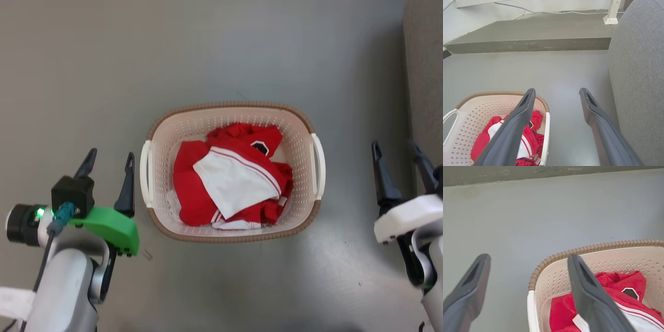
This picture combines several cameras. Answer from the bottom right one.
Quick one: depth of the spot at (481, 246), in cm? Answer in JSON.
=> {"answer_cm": 47.2}
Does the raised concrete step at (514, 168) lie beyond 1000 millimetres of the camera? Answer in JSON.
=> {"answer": false}
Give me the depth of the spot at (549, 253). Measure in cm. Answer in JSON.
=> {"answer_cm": 48.5}
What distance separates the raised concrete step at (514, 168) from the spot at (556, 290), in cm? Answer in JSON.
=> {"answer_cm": 40.1}
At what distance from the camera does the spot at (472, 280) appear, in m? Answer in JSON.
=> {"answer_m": 0.084}
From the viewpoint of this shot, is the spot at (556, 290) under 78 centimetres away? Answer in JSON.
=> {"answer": true}
